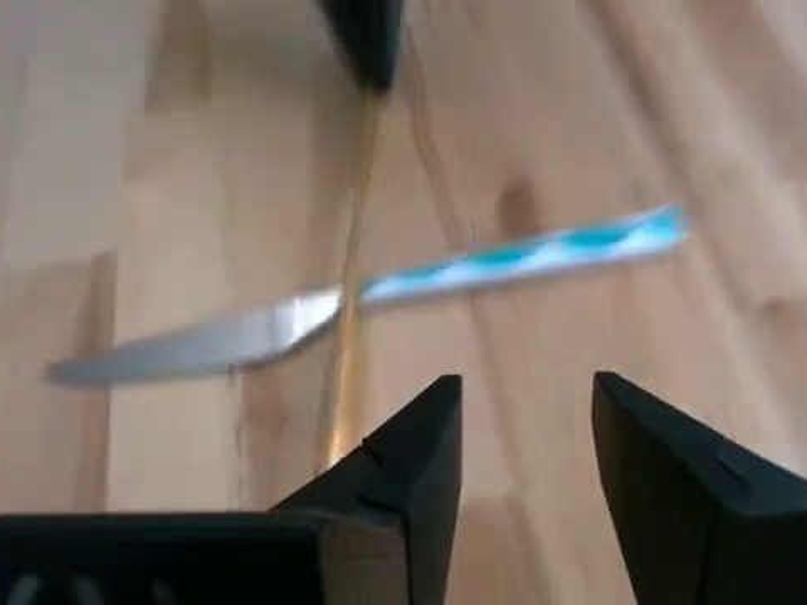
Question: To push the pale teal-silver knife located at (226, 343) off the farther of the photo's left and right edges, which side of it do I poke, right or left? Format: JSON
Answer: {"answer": "left"}

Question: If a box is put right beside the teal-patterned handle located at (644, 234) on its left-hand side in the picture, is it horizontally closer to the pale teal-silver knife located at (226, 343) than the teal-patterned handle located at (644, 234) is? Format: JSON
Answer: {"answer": "yes"}

